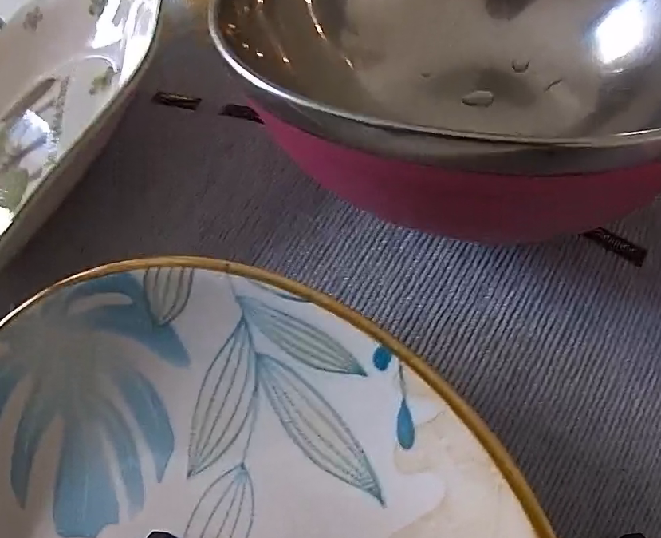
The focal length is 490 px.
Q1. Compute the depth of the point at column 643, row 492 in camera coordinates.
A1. 3.8 inches.

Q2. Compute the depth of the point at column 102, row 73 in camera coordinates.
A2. 7.9 inches.

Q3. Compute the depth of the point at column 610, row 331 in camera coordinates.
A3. 4.6 inches.

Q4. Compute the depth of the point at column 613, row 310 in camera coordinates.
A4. 4.6 inches.

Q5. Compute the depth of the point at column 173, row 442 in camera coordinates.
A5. 4.7 inches.

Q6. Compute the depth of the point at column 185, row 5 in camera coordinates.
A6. 8.7 inches.

